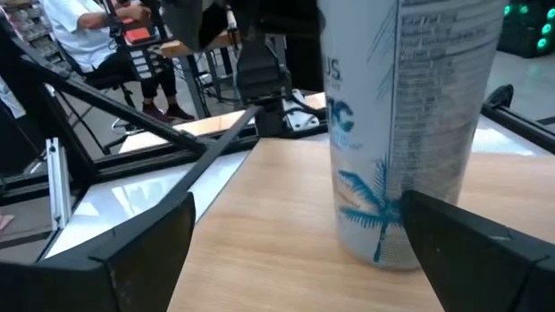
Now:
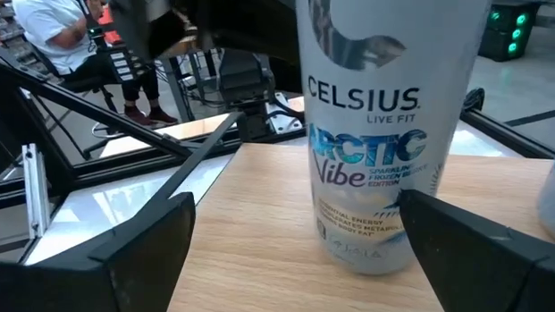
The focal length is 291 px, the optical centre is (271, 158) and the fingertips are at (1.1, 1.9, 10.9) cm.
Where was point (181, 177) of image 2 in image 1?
[198, 173]
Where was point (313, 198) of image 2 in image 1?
[333, 196]
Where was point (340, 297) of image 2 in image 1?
[361, 297]
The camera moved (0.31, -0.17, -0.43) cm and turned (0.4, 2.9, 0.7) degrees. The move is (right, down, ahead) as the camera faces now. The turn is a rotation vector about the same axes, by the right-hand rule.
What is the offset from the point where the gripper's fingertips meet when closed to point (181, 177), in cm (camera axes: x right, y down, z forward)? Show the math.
Same point in image 1: (198, 173)
Lens distortion: small
With the camera's turn undone = (198, 173) rotated by (-0.4, -2.9, -0.7) degrees = (182, 176)
Disparity in x = 182 - 181 = 1 px, too small to triangulate
Depth: about 18.7 cm
Right of the camera = (x - centre x) * depth / focal length = (181 - 271) * 18.7 / 291 = -5.8 cm
Down from the camera = (y - centre y) * depth / focal length = (177 - 158) * 18.7 / 291 = 1.2 cm
From the fingertips = (right, down, depth) - fingertips = (-5.8, 1.2, 18.7) - (1.1, 1.9, 10.9) = (-6.9, -0.7, 7.8) cm
Would the fingertips close on that exact spot? no
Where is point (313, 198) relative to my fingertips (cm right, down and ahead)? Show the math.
Same point in image 1: (333, 196)
Lens distortion: small
With the camera's turn undone = (333, 196) rotated by (-0.4, -2.9, -0.7) degrees = (318, 197)
Disparity in x = 318 - 313 = 5 px, too small to triangulate
Depth: about 14.0 cm
Right of the camera = (x - centre x) * depth / focal length = (313 - 271) * 14.0 / 291 = 2.0 cm
Down from the camera = (y - centre y) * depth / focal length = (198 - 158) * 14.0 / 291 = 1.9 cm
From the fingertips = (right, down, depth) - fingertips = (2.0, 1.9, 14.0) - (1.1, 1.9, 10.9) = (0.9, 0.0, 3.1) cm
Would the fingertips close on that exact spot? no
